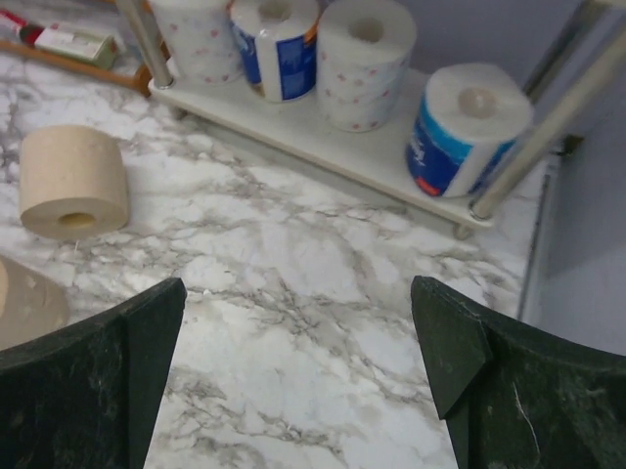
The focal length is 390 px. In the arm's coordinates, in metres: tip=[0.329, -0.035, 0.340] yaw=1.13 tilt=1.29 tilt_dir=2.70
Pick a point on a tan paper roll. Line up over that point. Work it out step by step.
Tan paper roll: at (72, 176)
Spot straight below the gripper: (308, 363)
Error right in the image: about -0.272 m
Error up in the image: about 0.201 m
Image right, in the arm's axes = (cos(yaw), sin(yaw)) = (cos(1.13), sin(1.13)) = (0.427, 0.904)
Image up, in the arm's axes = (-sin(yaw), cos(yaw)) = (-0.904, 0.427)
Move = error right * image right + error up * image up = -0.272 * (0.427, 0.904) + 0.201 * (-0.904, 0.427) = (-0.298, -0.160) m
Goal = tip + move = (0.329, -0.035) + (-0.298, -0.160) = (0.031, -0.195) m
Distance to move = sqrt((-0.298)^2 + (-0.160)^2) = 0.338 m
Lined up before moving (within 0.02 m)? 0.338 >= 0.02, so no
